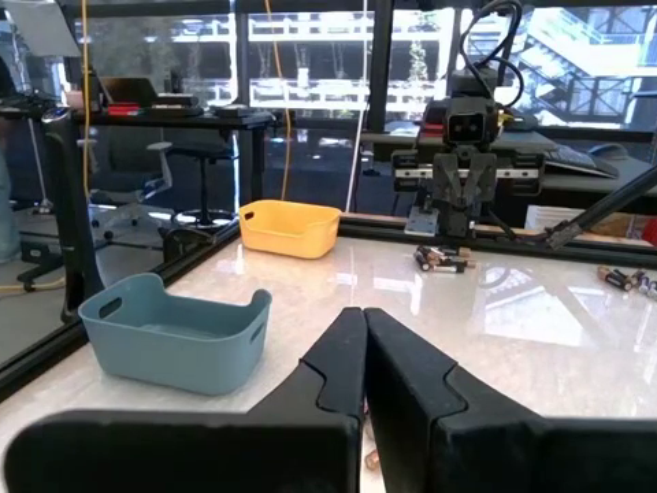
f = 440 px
Of the point at (578, 154) and the point at (114, 23), nearest the camera position is the point at (578, 154).
Measured from the camera, the point at (126, 260) is 281.6 centimeters away.
The distance from the camera to the point at (582, 296) is 57.5 centimeters.
Comparing how far the point at (289, 232) and the point at (132, 147) are from the camera, the farther is the point at (132, 147).
The estimated distance from the point at (582, 296) to the point at (578, 154) is 71.1 centimeters.
From the lens, the point at (249, 226) is about 67.6 centimeters away.
The real-world distance between the point at (132, 147) and the point at (126, 260) is approximately 97.3 centimeters.
The vector from the point at (114, 23) to the point at (249, 226) has a length of 332.0 centimeters.
